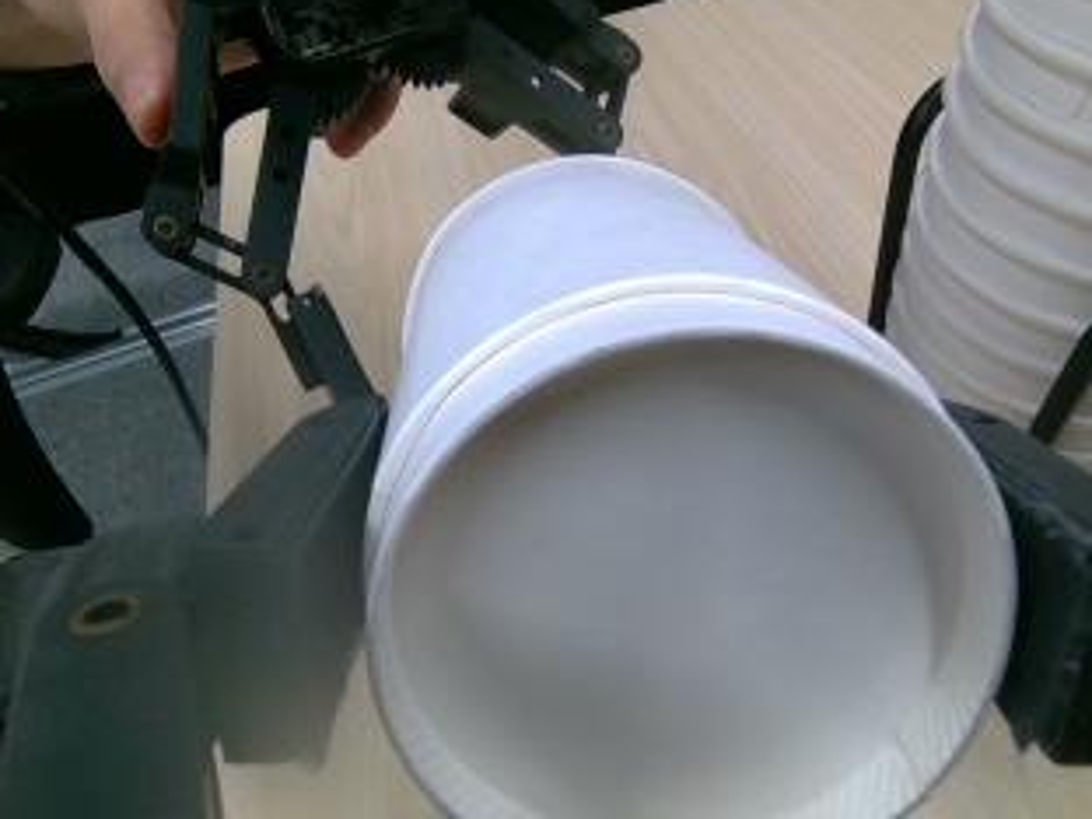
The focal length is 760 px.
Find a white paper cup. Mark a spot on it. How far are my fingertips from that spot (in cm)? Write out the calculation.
Where the fingertips would meet: pixel (632, 442), depth ≈ 11.2 cm
White paper cup: pixel (691, 544), depth ≈ 7.4 cm
Ahead = object depth − fingertip depth = 7.4 − 11.2 = -3.8 cm
Right of the fingertips ≈ 0.3 cm
Down from the fingertips ≈ 0.8 cm
Distance = √(ahead² + right² + down²) = √((-3.8)² + 0.3² + 0.8²) = 3.9 cm
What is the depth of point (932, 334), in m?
0.198
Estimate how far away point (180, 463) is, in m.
1.063
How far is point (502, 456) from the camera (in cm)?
7.1
